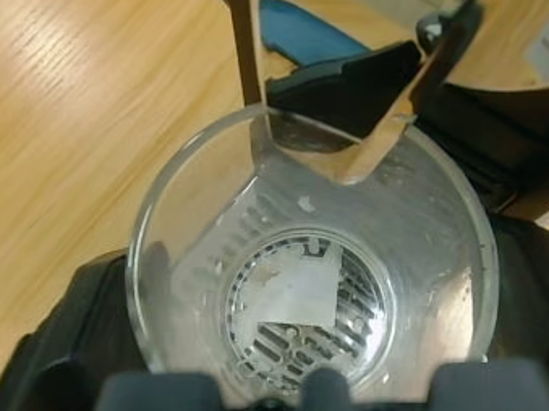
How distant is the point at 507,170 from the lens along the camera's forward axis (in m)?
0.10

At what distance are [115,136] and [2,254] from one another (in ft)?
0.23

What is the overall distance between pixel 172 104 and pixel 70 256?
0.278 feet

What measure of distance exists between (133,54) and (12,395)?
205 mm

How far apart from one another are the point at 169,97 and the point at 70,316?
0.551 ft

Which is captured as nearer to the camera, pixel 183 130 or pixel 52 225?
pixel 52 225

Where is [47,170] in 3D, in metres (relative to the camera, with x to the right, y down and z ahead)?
(-0.100, -0.015, 0.224)

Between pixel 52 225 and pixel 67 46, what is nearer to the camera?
pixel 52 225

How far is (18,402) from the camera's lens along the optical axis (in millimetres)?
73

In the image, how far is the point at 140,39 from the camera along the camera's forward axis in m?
0.25

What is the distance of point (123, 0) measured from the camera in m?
0.26

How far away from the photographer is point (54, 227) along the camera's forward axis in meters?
0.21

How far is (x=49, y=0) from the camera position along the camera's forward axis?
26.2 centimetres

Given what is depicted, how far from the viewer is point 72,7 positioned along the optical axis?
26.0cm

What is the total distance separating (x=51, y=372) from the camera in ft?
0.25

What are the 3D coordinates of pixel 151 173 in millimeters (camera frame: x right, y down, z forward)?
(-55, -14, 225)

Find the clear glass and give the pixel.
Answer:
[313, 290]
